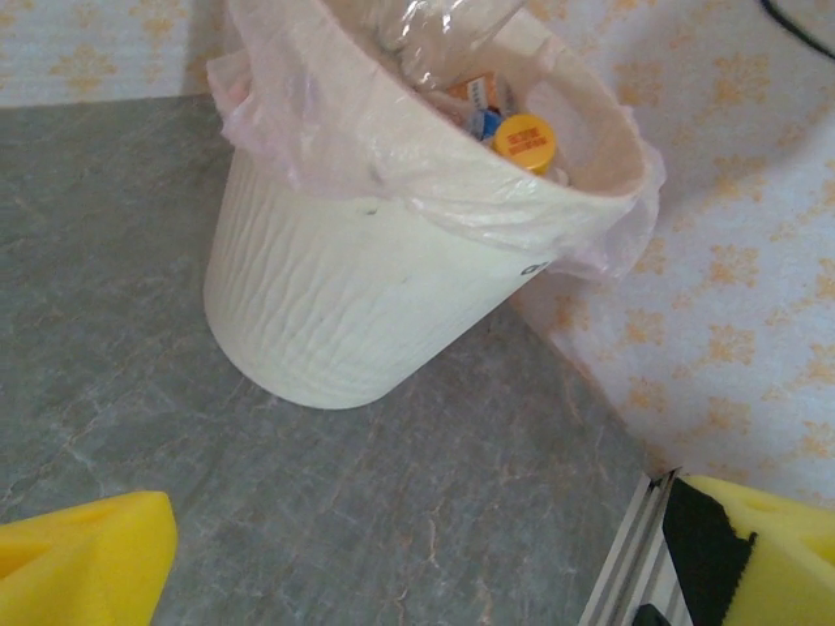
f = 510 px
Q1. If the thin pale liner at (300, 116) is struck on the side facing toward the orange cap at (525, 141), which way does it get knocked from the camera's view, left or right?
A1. left

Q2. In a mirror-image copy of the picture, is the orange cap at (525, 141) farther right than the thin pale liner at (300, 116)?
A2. no

